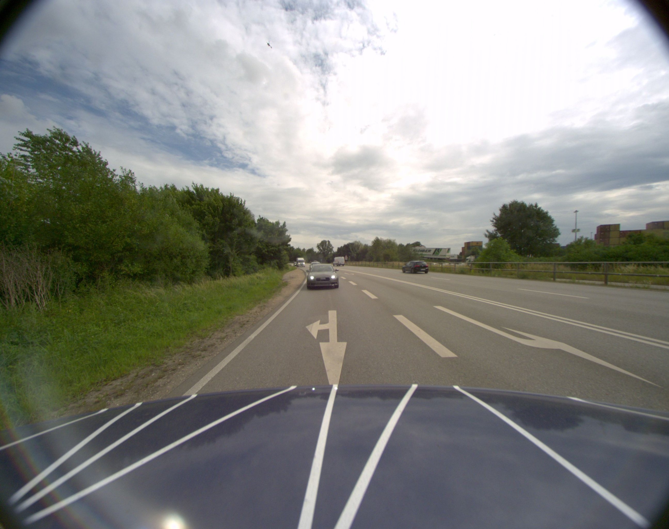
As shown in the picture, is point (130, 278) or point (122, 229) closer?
point (122, 229)

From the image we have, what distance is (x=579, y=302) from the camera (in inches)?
319

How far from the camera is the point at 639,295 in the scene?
913 centimetres

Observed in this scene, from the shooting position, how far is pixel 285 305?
9.39m

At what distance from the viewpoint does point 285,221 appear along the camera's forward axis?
1704 inches

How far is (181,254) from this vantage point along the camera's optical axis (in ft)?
46.9

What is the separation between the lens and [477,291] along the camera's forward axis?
38.2 ft

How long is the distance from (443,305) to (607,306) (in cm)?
494

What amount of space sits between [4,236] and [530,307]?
50.3 feet

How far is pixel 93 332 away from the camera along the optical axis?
16.7 feet

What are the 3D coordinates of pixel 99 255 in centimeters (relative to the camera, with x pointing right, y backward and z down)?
(-898, -894, -43)

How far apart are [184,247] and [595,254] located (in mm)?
30511

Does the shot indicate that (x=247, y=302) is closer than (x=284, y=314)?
No

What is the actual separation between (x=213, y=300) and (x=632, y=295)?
16710 millimetres

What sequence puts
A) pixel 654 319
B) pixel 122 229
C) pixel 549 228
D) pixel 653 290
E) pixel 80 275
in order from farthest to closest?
1. pixel 549 228
2. pixel 653 290
3. pixel 122 229
4. pixel 80 275
5. pixel 654 319

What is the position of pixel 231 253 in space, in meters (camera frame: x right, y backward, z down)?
(-9.87, -22.16, -1.28)

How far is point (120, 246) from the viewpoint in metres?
9.52

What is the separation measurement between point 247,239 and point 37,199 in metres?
16.3

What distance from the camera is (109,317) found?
599cm

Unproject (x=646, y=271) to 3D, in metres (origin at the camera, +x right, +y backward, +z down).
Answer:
(19.19, -14.51, 0.28)

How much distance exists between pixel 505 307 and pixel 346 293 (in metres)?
6.82

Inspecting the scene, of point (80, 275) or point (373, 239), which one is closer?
point (80, 275)

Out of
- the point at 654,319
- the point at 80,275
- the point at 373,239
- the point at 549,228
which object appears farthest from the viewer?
the point at 373,239
